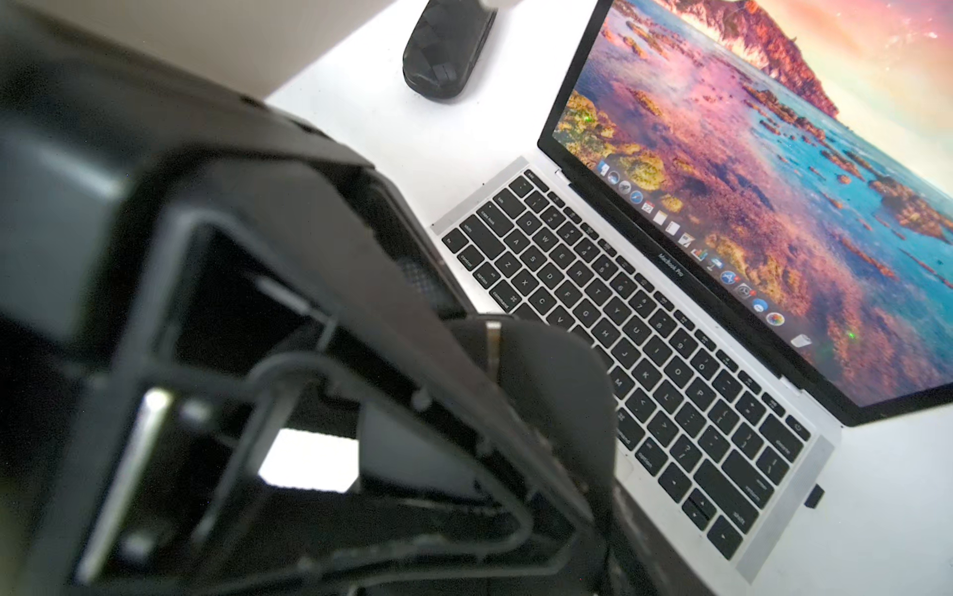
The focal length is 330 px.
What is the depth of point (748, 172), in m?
0.206
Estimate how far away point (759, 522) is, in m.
0.213
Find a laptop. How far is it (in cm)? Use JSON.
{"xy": [716, 224], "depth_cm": 23.1}
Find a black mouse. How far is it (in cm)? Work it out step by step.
Pixel: (448, 38)
Opposite edges: (413, 31), (476, 59)
Size in pixels = √((476 − 413)² + (59 − 31)²) = 69 px
True size ≈ 6.4 cm
Depth = focal length × true size / size in pixels = 330 × 6.4 / 69 = 30.6 cm
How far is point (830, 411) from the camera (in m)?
0.234
